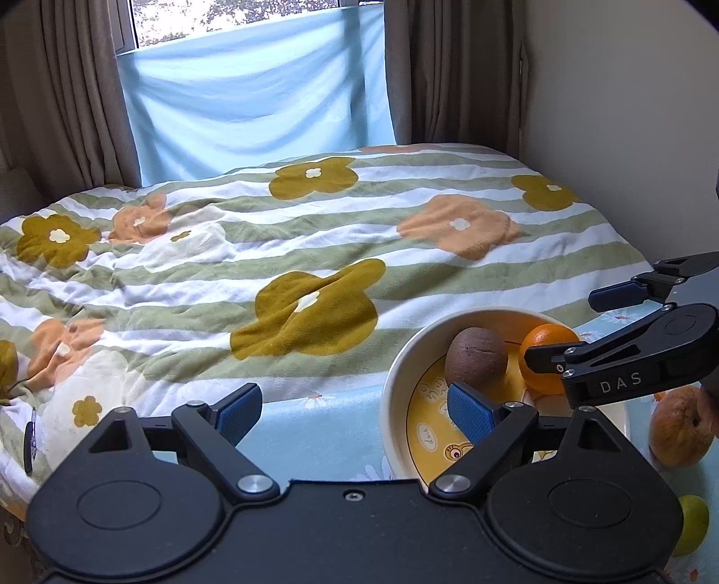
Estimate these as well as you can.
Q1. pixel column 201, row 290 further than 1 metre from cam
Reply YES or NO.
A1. NO

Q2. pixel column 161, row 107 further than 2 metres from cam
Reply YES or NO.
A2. NO

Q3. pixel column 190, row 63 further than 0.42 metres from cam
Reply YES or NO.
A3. YES

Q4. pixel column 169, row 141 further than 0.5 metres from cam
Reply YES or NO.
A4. YES

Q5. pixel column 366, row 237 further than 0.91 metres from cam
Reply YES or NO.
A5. NO

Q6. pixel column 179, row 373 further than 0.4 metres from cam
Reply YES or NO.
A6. YES

